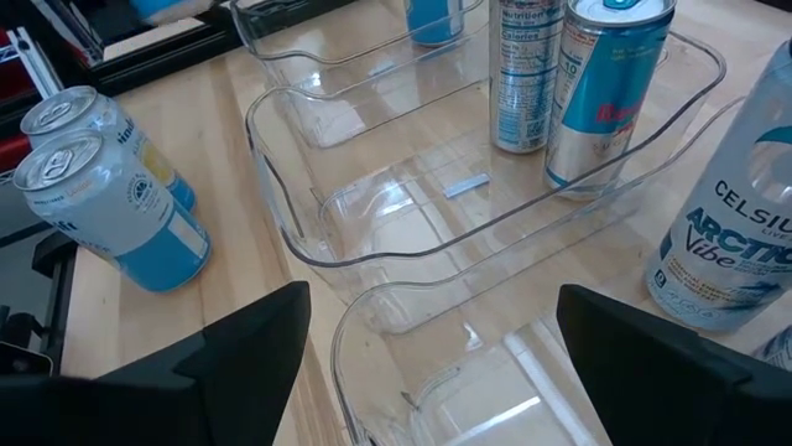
| width of the blue-tabbed soda can located at (92, 191) in scene (millimeters) | 64 |
| distance from the blue-topped can located at (614, 29) to the blue-tabbed soda can located at (92, 191) (millimeters) | 311 |
| the blue-tabbed soda can located at (92, 191) camera range (millimeters) | 244 |
| the blue-topped can located at (614, 29) distance to camera (millimeters) | 201 |
